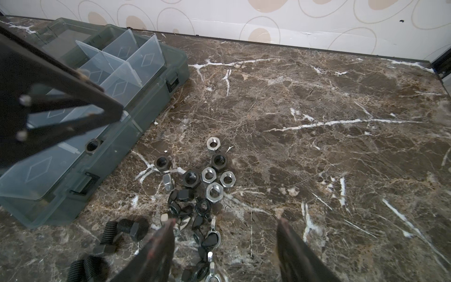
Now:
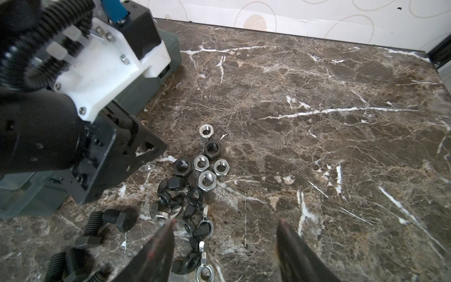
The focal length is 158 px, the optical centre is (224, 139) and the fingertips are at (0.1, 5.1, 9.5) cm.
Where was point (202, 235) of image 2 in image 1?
[210, 246]
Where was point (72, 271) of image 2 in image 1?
[90, 278]
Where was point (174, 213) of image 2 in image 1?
[184, 223]
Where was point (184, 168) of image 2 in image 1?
[193, 180]
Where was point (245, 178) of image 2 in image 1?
[251, 189]
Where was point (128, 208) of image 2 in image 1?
[140, 218]
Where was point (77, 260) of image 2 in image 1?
[94, 267]
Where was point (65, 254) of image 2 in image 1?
[83, 261]
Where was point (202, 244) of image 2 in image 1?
[211, 255]
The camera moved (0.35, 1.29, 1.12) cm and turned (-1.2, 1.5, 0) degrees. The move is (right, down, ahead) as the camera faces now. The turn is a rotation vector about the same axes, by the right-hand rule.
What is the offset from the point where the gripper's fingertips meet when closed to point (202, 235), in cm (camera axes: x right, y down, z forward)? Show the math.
Same point in image 1: (210, 246)
Lens distortion: small
Corrected for the turn = (210, 246) rotated by (1.2, -1.5, 0) degrees = (206, 242)
Shift in y = 242 - 235 = 7 px, too small to triangulate
Estimated depth ≈ 17.9 cm
Right of the camera ≈ -2.5 cm
Down from the camera ≈ 10.1 cm
From the fingertips = (right, down, depth) - fingertips = (-2.5, 10.1, 17.9) - (0.1, 5.1, 9.5) = (-2.6, 5.0, 8.4) cm
Between the fingers? no
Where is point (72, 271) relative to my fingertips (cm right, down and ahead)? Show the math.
Same point in image 1: (90, 278)
Lens distortion: small
Corrected for the turn = (90, 278) rotated by (1.2, -1.5, 0) degrees = (85, 275)
Shift in x = 85 - 72 = 13 px
Pixels from centre = 85 - 224 = -139 px
Depth = (focal length × move right - pixels from centre × move ahead) / shift = (158 × 0.35 - (-139) × 1.12) / 13 = (55.3 - (-155.68)) / 13 = 210.98 / 13 = 16.2 cm
Right of the camera ≈ -15.6 cm
Down from the camera ≈ 12.6 cm
From the fingertips = (right, down, depth) - fingertips = (-15.6, 12.6, 16.2) - (0.1, 5.1, 9.5) = (-15.7, 7.5, 6.7) cm
Between the fingers? no
